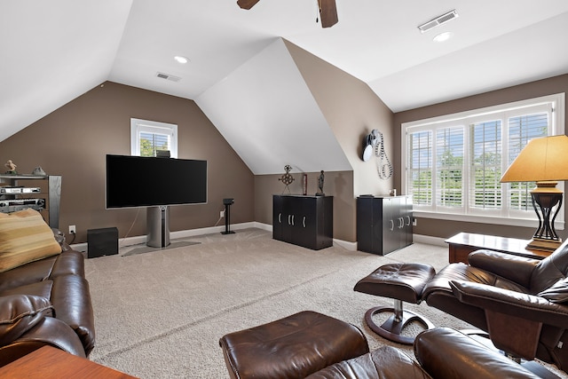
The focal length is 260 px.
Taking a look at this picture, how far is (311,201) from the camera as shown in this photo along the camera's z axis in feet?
13.7

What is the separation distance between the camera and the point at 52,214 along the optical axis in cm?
343

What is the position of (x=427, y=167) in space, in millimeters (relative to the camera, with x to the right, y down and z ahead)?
(2520, -390, 4531)

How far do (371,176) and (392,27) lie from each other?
227 cm

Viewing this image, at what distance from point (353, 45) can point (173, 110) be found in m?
3.45

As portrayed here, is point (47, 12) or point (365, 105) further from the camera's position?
point (365, 105)

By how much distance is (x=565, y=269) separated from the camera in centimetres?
148

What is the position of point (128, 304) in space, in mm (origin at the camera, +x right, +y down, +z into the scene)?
(-1406, 1041, 2326)

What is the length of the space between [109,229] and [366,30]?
4.41 metres

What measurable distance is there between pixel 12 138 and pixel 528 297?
5.51m

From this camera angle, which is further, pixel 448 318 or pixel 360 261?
pixel 360 261

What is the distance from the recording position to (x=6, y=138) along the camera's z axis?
11.4ft

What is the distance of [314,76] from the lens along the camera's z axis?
11.3 ft

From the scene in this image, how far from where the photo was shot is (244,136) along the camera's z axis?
16.9ft

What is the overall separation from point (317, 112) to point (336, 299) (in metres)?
2.45

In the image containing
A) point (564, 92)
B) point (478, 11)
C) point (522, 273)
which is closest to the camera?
point (522, 273)

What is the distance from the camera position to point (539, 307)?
1084 millimetres

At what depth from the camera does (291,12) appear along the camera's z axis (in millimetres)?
2551

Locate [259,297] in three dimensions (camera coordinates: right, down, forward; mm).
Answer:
(-235, 1042, 2480)

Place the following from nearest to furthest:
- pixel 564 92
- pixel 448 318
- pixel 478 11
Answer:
pixel 448 318, pixel 478 11, pixel 564 92

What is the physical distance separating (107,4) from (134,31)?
0.78 m

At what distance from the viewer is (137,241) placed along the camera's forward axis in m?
4.52

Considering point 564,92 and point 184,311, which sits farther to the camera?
point 564,92
